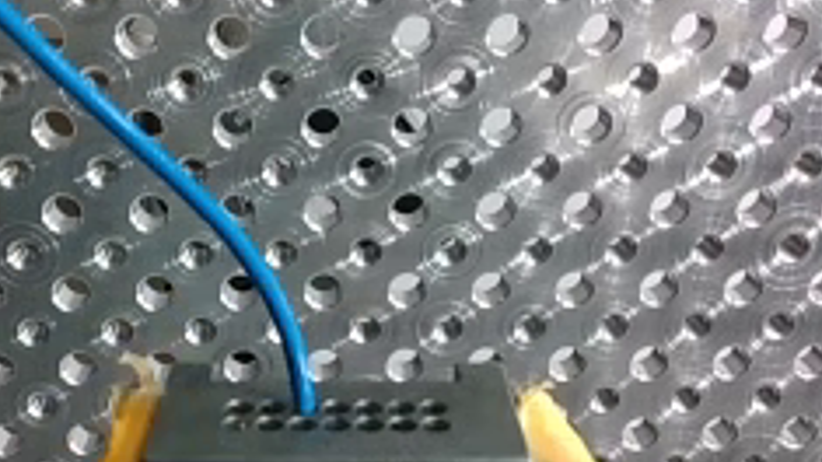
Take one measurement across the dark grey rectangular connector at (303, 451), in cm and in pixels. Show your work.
Physical span ~ 4.1 cm
Opposite edges: (148, 453), (525, 449)
Apparent span = sqrt((525 - 148)**2 + (453 - 449)**2) = 377 px
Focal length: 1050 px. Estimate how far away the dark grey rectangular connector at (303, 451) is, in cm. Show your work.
Distance = focal length * physical span / apparent span = 1050 * 4.1 / 377 = 11.4 cm
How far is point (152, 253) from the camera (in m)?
0.25
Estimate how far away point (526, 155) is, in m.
0.24
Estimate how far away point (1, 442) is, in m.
0.27
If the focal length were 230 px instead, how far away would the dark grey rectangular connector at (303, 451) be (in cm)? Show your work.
Distance = focal length * physical span / apparent span = 230 * 4.1 / 377 = 2.5 cm
